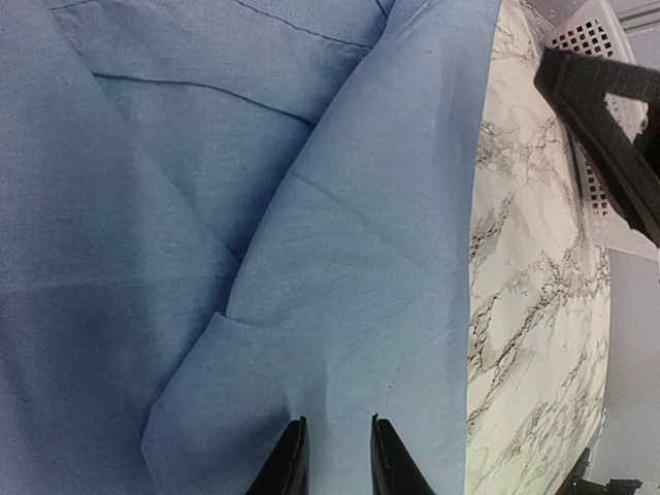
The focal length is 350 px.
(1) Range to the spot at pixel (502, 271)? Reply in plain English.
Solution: From where the picture was taken, the spot at pixel (502, 271) is about 9.4 inches away.
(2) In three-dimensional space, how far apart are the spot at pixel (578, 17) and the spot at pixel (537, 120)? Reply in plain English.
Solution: A straight line from the spot at pixel (578, 17) to the spot at pixel (537, 120) would be 6.2 inches long.
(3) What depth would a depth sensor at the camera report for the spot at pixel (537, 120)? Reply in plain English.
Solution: The distance from the camera to the spot at pixel (537, 120) comes out to 11.7 inches.
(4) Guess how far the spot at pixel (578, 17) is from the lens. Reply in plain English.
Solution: The camera depth at the spot at pixel (578, 17) is 10.5 inches.
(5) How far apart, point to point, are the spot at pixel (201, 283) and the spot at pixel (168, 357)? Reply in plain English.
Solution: A string stretched from the spot at pixel (201, 283) to the spot at pixel (168, 357) would measure 1.1 inches.
